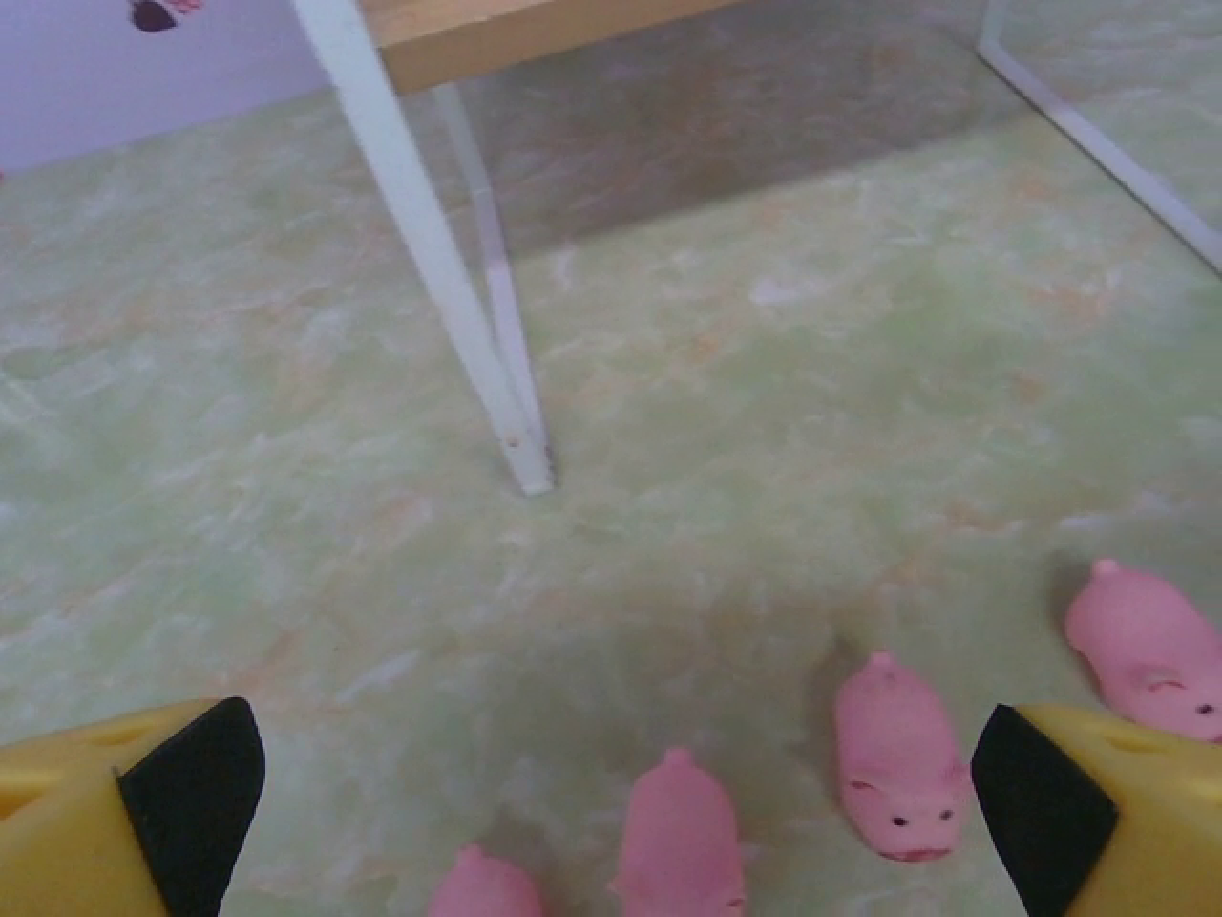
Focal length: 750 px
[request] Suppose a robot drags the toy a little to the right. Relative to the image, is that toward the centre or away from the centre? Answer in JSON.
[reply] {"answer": "away from the centre"}
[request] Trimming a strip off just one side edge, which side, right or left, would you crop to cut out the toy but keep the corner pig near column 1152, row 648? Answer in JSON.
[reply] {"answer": "left"}
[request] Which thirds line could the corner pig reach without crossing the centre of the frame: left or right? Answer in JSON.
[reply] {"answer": "right"}
